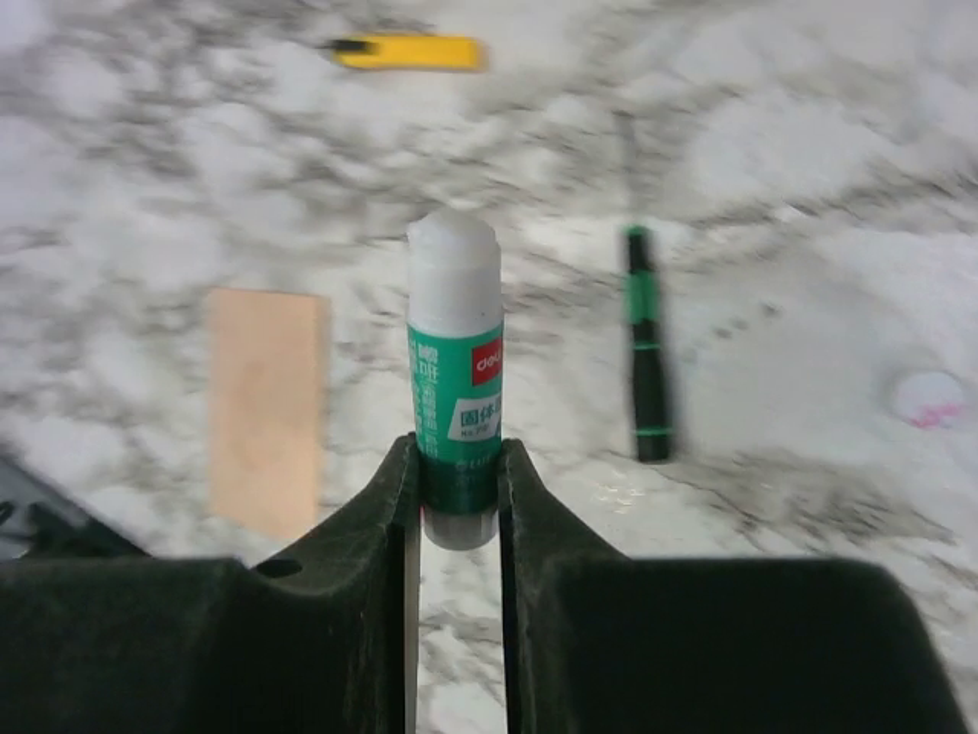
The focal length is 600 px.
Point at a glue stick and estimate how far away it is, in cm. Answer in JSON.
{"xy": [453, 271], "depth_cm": 10.1}
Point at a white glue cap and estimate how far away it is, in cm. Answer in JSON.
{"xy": [928, 398], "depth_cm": 19.3}
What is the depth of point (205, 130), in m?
0.40
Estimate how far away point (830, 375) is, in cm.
22.4
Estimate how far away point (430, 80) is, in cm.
30.2
